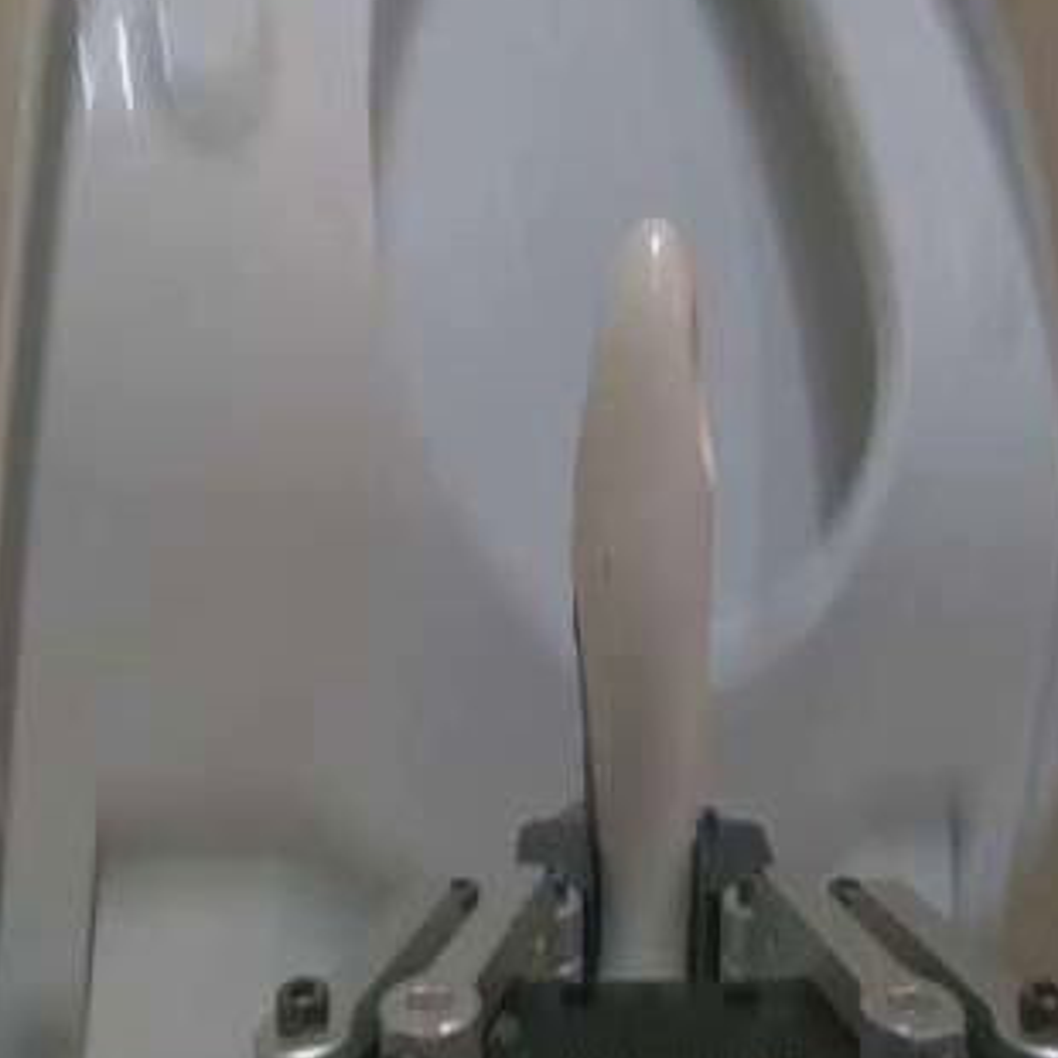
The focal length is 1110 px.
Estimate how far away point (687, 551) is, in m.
0.158
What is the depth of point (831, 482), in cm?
44.5
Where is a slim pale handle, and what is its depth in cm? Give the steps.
Position in the image: (643, 598)
Opposite edges: (574, 601), (710, 603)
Apparent span = √((710 − 574)² + (603 − 601)²) = 136 px
True span ≈ 2.0 cm
Depth = focal length × true span ÷ apparent span = 1110 × 2.0 ÷ 136 = 16.3 cm
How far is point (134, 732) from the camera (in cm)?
27.6
